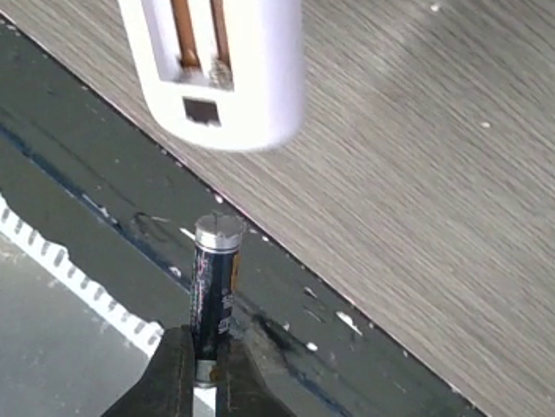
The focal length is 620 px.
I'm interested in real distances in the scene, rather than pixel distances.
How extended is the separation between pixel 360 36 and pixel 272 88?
4.68 inches

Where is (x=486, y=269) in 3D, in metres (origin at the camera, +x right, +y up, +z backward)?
(0.092, -0.028, -0.279)

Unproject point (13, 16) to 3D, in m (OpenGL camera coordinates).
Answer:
(-0.133, 0.096, -0.307)

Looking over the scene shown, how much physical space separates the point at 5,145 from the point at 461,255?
251mm

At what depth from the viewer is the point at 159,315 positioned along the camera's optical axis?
0.357 meters

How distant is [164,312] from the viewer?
35.5 cm

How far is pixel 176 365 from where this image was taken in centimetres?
11.1

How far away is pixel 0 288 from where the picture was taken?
1.306 feet

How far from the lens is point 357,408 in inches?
13.33

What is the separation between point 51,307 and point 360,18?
265 millimetres

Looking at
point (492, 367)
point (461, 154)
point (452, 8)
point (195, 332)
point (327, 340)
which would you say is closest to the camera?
point (195, 332)

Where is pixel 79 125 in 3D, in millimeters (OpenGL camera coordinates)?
(-104, 44, -320)

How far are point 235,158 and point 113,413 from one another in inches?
8.57

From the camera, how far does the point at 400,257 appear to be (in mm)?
291

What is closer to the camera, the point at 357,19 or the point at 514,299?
the point at 357,19

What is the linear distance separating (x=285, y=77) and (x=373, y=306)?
0.183 m

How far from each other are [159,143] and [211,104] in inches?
6.38

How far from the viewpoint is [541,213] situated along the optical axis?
0.261 metres

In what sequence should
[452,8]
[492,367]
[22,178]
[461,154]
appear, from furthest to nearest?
[22,178] > [492,367] > [461,154] > [452,8]

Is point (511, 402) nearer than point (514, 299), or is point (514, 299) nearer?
point (514, 299)

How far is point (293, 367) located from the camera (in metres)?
0.341

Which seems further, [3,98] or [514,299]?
[3,98]

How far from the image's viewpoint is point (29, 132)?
0.334m
